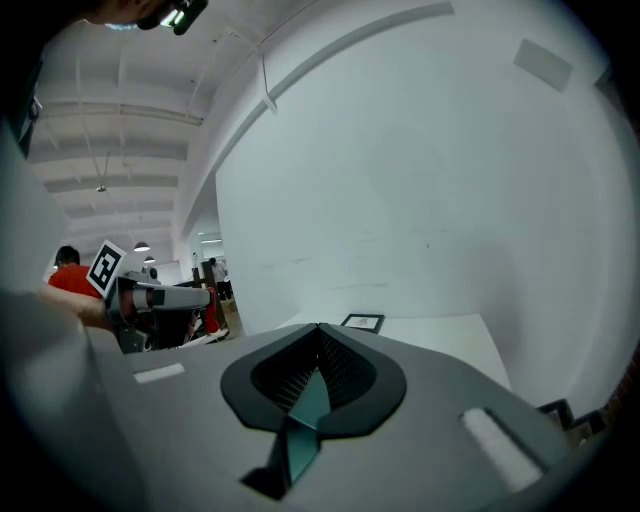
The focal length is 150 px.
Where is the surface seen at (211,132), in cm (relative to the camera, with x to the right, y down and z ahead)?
(-125.1, -137.3, 123.5)

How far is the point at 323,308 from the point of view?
69.4cm

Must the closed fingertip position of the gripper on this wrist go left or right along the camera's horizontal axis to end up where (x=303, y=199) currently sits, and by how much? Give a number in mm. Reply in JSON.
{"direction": "left", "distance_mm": 72}

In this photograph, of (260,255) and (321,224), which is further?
(260,255)

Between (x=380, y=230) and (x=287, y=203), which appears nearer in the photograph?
(x=380, y=230)

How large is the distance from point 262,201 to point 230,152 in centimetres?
73.2

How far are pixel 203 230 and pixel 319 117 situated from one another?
16.306ft

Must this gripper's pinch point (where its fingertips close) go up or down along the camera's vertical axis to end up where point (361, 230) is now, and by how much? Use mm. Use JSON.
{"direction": "up", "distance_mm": 133}

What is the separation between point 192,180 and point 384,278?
9.117 ft

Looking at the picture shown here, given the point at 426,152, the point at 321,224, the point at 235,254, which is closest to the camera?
the point at 426,152

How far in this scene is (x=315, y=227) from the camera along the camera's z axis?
658mm

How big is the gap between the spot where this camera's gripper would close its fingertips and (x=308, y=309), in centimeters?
69.0

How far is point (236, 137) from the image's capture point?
3.079ft

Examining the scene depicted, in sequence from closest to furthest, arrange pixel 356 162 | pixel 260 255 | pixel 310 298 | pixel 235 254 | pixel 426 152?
pixel 426 152 < pixel 356 162 < pixel 310 298 < pixel 260 255 < pixel 235 254

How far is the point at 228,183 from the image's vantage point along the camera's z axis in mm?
1102

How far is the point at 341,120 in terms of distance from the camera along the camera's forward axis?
1.670 ft

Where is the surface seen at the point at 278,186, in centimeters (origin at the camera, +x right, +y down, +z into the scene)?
(-22.5, -35.1, 75.6)

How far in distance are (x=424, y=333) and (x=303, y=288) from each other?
0.553 metres

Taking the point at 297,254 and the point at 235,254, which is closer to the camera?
the point at 297,254

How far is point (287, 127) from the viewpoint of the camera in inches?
26.34

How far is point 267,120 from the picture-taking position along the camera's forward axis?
75.1 centimetres

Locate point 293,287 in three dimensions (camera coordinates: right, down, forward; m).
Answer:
(-0.145, 0.189, 0.789)

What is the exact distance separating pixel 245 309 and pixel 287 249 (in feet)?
2.659

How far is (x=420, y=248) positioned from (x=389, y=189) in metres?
0.221

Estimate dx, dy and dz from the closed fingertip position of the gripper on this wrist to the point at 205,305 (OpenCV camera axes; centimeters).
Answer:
(-14.3, 1.7, 5.7)

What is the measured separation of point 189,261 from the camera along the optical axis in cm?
358.5

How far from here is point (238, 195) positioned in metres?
1.011
